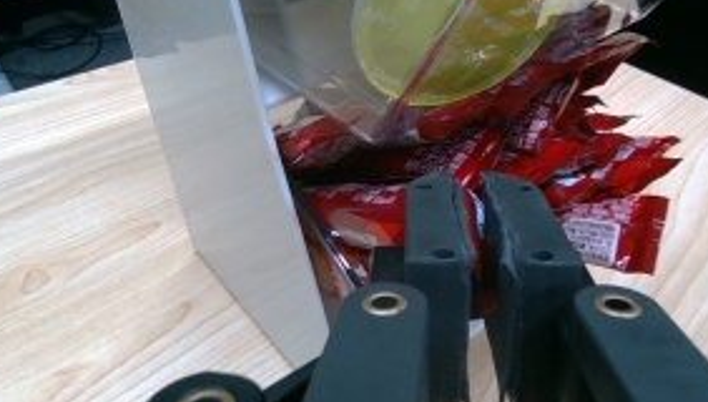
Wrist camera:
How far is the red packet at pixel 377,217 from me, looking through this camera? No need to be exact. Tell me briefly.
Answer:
It's roughly 13 cm from the lens.
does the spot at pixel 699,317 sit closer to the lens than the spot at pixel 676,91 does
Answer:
yes
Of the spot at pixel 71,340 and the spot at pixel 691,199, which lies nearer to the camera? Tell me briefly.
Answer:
It's the spot at pixel 71,340.
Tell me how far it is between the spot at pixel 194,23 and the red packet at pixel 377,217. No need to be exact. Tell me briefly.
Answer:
It's about 7 cm.
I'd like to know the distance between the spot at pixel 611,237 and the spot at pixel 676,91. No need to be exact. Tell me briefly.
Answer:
Close to 31 cm.
